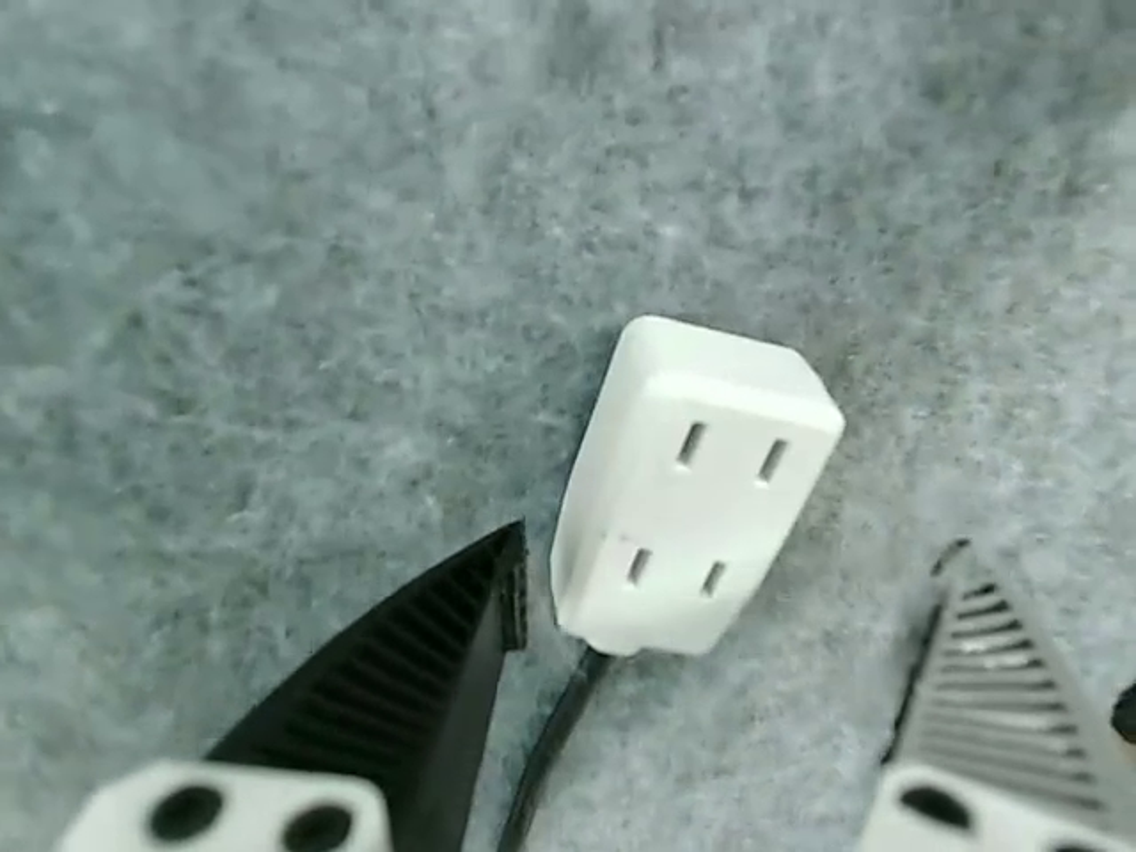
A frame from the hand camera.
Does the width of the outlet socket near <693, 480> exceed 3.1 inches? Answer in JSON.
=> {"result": false}
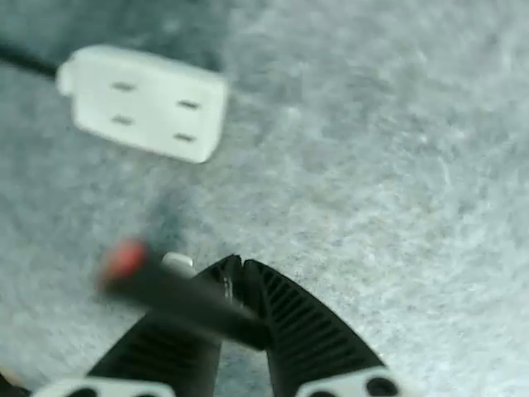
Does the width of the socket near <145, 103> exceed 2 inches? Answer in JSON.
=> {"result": false}
